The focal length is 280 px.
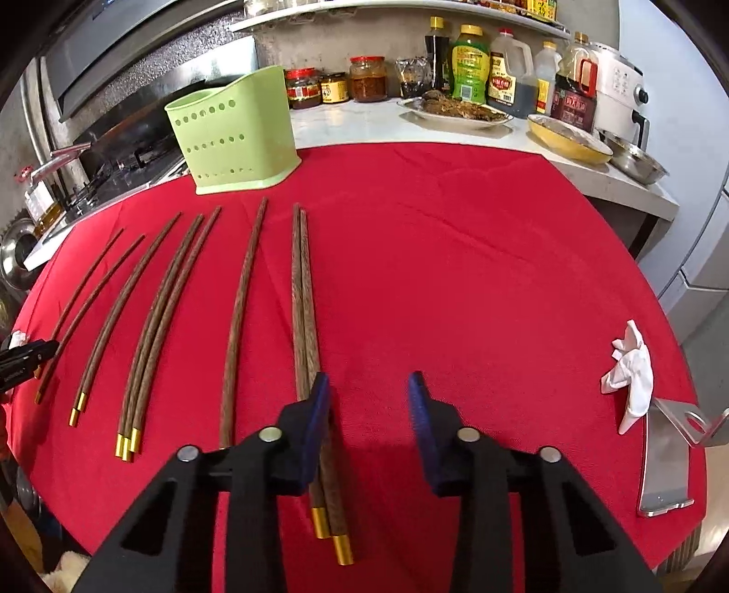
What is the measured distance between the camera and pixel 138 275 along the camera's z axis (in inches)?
8.24

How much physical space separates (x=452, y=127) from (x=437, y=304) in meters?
0.388

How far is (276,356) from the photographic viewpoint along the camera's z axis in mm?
155

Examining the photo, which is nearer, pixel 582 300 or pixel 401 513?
pixel 401 513

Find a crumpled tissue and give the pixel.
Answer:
(631, 370)

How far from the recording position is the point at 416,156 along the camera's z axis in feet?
0.996

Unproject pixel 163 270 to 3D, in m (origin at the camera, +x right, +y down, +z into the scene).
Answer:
(-0.194, -0.039, 0.213)

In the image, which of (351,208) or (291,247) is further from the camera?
(351,208)

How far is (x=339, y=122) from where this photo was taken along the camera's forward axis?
17.55 inches

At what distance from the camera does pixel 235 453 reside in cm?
6.7

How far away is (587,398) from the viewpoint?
121 millimetres

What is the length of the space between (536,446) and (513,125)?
617 millimetres

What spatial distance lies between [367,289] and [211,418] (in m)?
0.124

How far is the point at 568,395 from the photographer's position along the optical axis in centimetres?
12.5

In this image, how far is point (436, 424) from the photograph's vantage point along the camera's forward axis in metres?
0.083

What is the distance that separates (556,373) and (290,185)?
0.296 metres

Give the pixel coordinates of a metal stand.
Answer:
[670,452]

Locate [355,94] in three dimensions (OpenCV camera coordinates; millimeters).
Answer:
(-31, -547, 552)

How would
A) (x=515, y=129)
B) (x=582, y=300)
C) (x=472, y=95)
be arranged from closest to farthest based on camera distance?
(x=582, y=300), (x=515, y=129), (x=472, y=95)
